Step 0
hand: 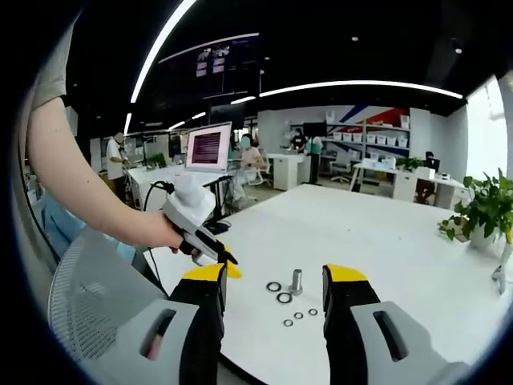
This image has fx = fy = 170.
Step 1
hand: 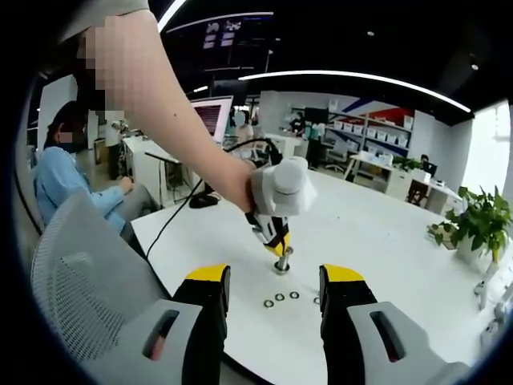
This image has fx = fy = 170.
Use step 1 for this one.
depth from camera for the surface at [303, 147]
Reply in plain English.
From the look of it, the surface at [303, 147] is 414.7 cm from the camera.
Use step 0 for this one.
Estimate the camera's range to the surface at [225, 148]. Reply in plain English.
Relative to the camera, the surface at [225, 148] sits at a depth of 76.1 cm.
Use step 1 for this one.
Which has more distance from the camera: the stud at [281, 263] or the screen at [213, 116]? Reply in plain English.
When the screen at [213, 116] and the stud at [281, 263] are compared by camera distance, the farther is the screen.
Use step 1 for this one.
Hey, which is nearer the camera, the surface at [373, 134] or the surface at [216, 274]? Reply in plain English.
Measured from the camera, the closer of the surface at [373, 134] and the surface at [216, 274] is the surface at [216, 274].
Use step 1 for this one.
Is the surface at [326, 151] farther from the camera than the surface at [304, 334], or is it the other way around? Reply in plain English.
Of the surface at [326, 151] and the surface at [304, 334], the more distant from the viewpoint is the surface at [326, 151].
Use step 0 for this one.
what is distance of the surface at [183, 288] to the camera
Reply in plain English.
The surface at [183, 288] sits 7.2 cm from the camera.
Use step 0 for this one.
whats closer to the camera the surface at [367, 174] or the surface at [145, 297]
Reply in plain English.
Between the surface at [367, 174] and the surface at [145, 297], the one that comes first in depth is the surface at [145, 297].
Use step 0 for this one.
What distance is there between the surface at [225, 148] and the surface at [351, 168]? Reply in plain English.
The Euclidean distance from the surface at [225, 148] to the surface at [351, 168] measures 464.8 cm.
